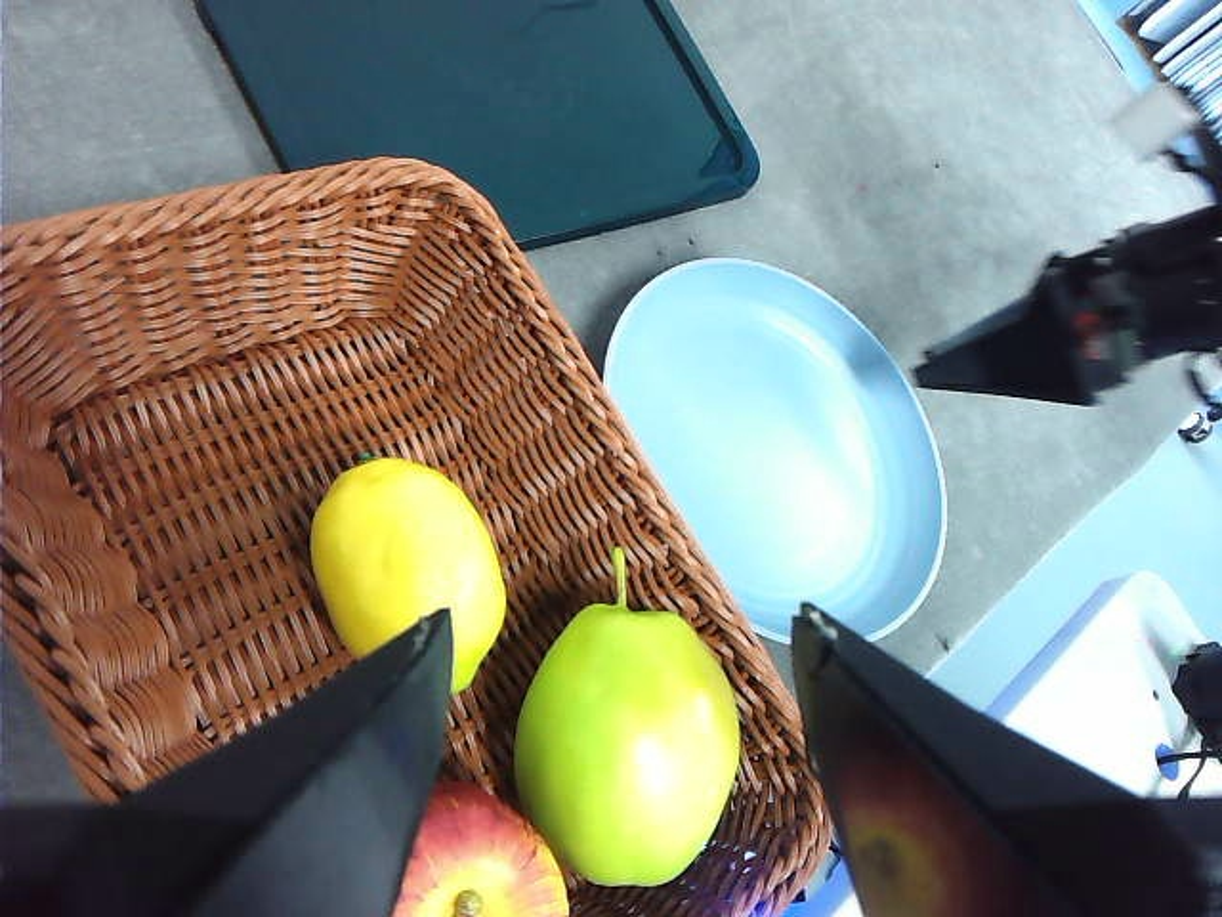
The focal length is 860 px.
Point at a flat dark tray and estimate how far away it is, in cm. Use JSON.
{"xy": [476, 106], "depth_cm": 42.8}
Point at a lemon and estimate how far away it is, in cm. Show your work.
Pixel: (407, 558)
Endpoints: (312, 531), (506, 604)
Apparent size = sqrt((506 - 312)^2 + (604 - 531)^2) = 207 px
Real size ≈ 6.6 cm
Depth = focal length * real size / apparent size = 860 * 6.6 / 207 = 27.4 cm
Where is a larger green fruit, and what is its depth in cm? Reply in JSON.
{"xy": [627, 746], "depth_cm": 26.1}
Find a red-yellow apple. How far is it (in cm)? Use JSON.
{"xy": [476, 860], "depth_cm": 24.6}
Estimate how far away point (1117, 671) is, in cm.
50.0
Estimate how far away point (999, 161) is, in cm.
66.1
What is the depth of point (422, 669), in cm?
11.2
